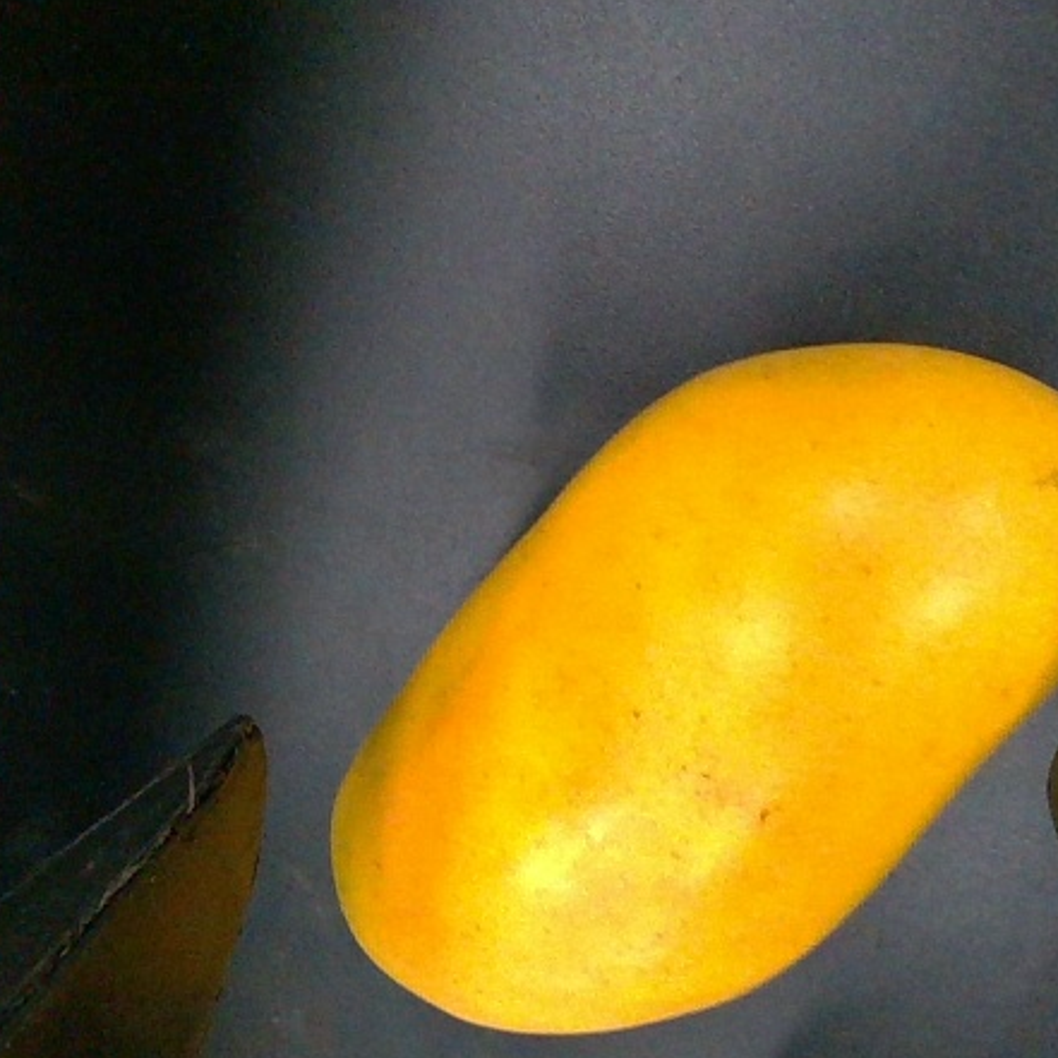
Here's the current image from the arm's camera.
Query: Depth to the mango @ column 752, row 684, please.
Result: Depth: 9.6 centimetres.
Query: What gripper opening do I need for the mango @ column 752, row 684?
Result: 5.7 centimetres
